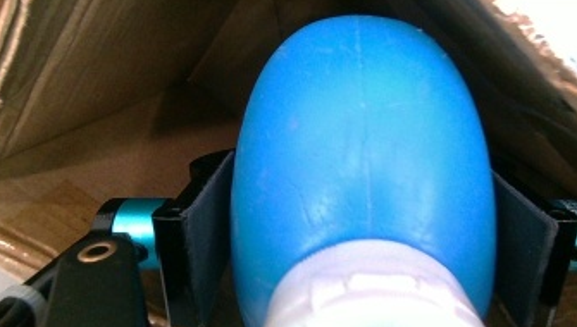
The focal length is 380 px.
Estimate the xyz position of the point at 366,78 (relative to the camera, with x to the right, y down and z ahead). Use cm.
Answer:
(1.6, -1.7, 7.4)

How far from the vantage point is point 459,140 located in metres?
0.073

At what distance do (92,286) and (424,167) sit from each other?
2.38 inches

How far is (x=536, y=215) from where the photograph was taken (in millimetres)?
71

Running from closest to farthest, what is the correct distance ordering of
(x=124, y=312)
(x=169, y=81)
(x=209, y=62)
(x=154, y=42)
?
(x=124, y=312)
(x=154, y=42)
(x=169, y=81)
(x=209, y=62)

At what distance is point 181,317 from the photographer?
79mm

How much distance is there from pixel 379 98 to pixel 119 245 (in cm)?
5.6

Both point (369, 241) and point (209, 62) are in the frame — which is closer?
point (369, 241)

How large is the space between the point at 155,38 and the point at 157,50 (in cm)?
1.1

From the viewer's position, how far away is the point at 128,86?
0.504 ft

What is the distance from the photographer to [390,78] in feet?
0.243

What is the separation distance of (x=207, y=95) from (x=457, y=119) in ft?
0.572

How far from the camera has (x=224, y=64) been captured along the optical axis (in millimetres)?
221

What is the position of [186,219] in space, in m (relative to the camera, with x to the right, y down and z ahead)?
(-0.019, 0.011, 0.073)

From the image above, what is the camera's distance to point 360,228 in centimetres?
6.5

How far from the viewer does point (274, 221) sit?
0.071m

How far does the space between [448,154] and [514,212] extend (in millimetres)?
24

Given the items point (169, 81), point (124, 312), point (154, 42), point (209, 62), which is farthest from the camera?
point (209, 62)

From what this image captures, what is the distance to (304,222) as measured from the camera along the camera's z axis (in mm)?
68

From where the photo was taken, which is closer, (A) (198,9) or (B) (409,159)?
(B) (409,159)

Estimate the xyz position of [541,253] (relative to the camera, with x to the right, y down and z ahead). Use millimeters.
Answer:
(50, 18, 70)

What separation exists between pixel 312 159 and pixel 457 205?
2.9 centimetres
